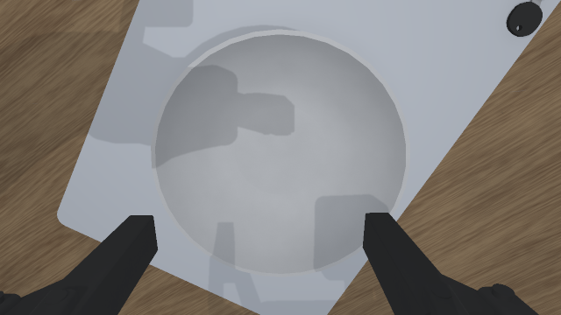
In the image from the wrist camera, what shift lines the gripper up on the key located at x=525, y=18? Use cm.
19.2 right, 9.5 up

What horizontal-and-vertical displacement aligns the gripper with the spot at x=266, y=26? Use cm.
0.0 right, 9.0 up

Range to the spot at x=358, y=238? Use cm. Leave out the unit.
24.6

